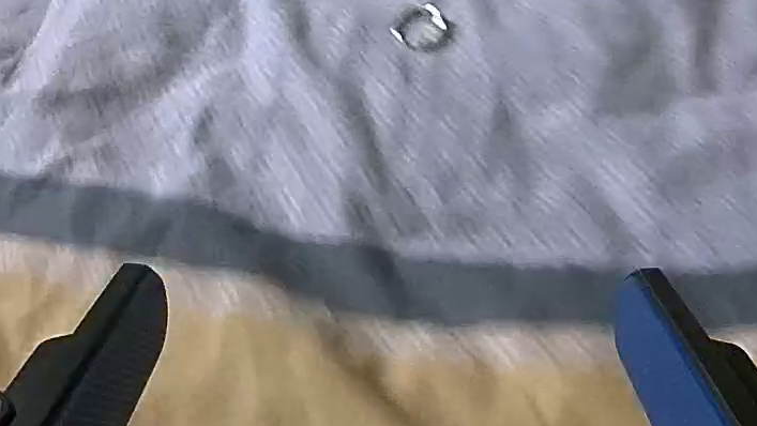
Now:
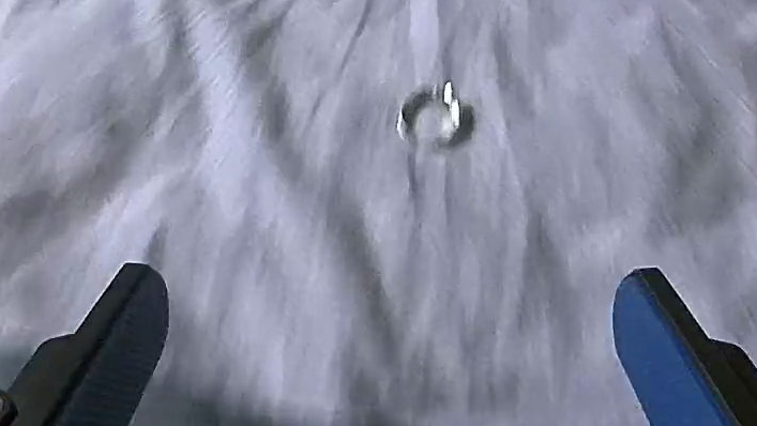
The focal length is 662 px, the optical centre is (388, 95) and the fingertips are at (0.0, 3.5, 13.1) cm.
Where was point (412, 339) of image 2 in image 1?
[399, 182]
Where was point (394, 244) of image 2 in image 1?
[387, 115]
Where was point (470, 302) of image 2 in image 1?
[446, 156]
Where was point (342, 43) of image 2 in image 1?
out of view
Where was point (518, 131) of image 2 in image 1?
[489, 39]
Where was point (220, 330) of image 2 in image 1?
[253, 177]
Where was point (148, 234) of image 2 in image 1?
[197, 113]
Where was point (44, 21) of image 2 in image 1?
out of view
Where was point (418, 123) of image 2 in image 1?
[409, 32]
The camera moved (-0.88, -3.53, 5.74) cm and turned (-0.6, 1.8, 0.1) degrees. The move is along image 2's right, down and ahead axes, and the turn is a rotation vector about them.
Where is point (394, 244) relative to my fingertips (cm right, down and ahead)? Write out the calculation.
Match in image 1: (387, 115)
Lens distortion: small
Corrected for the turn = (387, 115) rotated by (0.6, -1.8, -0.1) degrees = (366, 108)
Shift in y = 108 - 244 = -136 px
Pixels from centre = 108 - 95 = 13 px
Depth = (focal length * move down - pixels from centre * move ahead) / shift = (662 * (-3.53) - 13 * 5.74) / (-136) = (-2336.86 - 74.62) / (-136) = -2411.48 / (-136) = 17.7 cm
Right of the camera = (x - centre x) * depth / focal length = (394 - 388) * 17.7 / 662 = 0.2 cm
Down from the camera = (y - centre y) * depth / focal length = (244 - 95) * 17.7 / 662 = 4.0 cm
From the fingertips = (right, down, depth) - fingertips = (0.2, 4.0, 17.7) - (0.0, 3.5, 13.1) = (0.2, 0.5, 4.6) cm
Would the fingertips close on that exact spot? no
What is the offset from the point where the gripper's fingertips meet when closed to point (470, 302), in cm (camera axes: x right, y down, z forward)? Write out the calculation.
Match in image 1: (446, 156)
Lens distortion: small
Corrected for the turn = (446, 156) rotated by (0.6, -1.8, -0.1) degrees = (425, 149)
Shift in y = 149 - 302 = -153 px
Pixels from centre = 149 - 95 = 54 px
Depth = (focal length * move down - pixels from centre * move ahead) / shift = (662 * (-3.53) - 54 * 5.74) / (-153) = (-2336.86 - 309.96) / (-153) = -2646.82 / (-153) = 17.3 cm
Right of the camera ≈ 2.2 cm
Down from the camera ≈ 5.6 cm
From the fingertips = (right, down, depth) - fingertips = (2.2, 5.6, 17.3) - (0.0, 3.5, 13.1) = (2.2, 2.1, 4.2) cm
Would the fingertips close on that exact spot? no
